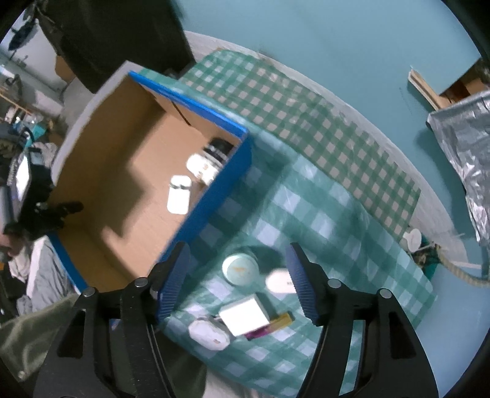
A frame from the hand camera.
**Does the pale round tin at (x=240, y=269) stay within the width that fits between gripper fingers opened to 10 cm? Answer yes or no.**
yes

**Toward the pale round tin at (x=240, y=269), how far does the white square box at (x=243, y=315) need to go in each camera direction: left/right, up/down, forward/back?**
0.4 cm to the left, 8.5 cm up and 2.4 cm back

